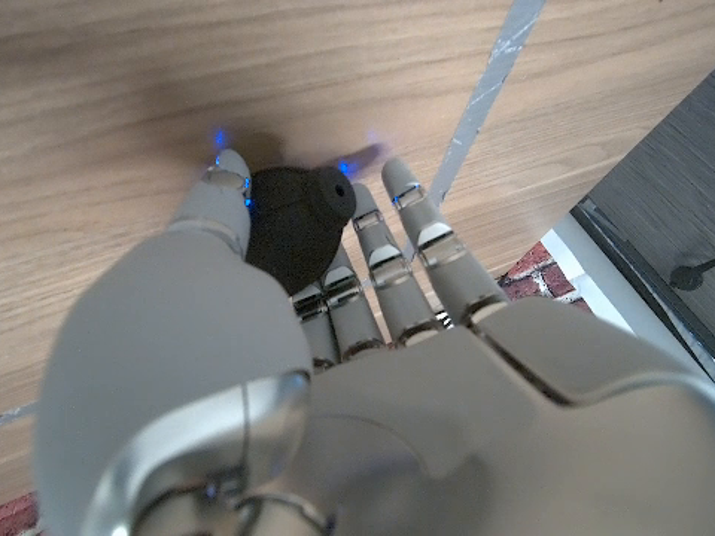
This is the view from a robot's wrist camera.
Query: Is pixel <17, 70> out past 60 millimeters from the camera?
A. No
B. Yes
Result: B
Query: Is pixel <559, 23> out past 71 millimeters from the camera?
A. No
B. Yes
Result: B
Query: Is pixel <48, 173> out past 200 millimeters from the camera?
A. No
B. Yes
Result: A
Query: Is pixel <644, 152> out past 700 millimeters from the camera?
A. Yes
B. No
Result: A
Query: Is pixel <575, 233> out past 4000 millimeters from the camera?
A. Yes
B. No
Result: B
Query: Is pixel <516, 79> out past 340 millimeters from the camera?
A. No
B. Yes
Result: A
